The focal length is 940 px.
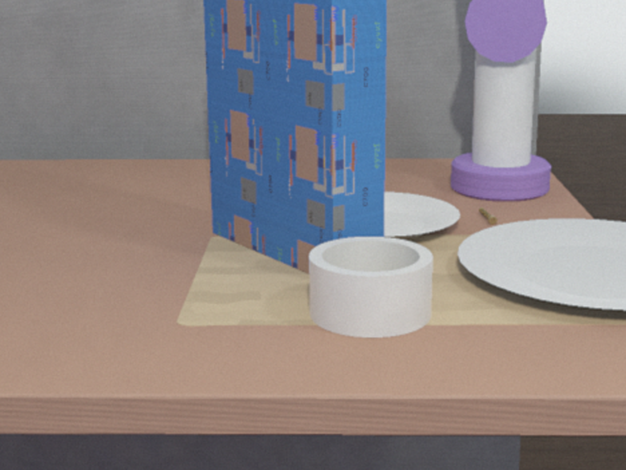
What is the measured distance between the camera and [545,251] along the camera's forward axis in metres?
0.88

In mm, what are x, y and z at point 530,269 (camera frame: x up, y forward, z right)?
(-30, 827, 191)

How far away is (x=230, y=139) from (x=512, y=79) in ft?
1.13

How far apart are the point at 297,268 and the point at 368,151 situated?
0.13 m

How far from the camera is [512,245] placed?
0.88m

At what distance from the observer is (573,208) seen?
3.381 feet

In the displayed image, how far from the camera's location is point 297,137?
2.646 ft

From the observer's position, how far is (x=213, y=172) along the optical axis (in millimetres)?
929

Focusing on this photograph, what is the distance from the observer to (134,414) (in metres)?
0.62

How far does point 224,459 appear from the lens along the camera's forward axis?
4.924 feet

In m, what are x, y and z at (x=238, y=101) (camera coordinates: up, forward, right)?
(0.124, 0.868, -0.069)

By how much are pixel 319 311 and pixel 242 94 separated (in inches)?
9.65

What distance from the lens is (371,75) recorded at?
2.555 ft

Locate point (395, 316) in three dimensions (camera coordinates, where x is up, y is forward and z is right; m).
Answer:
(-0.060, 0.698, 0.061)

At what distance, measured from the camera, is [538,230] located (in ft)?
2.98
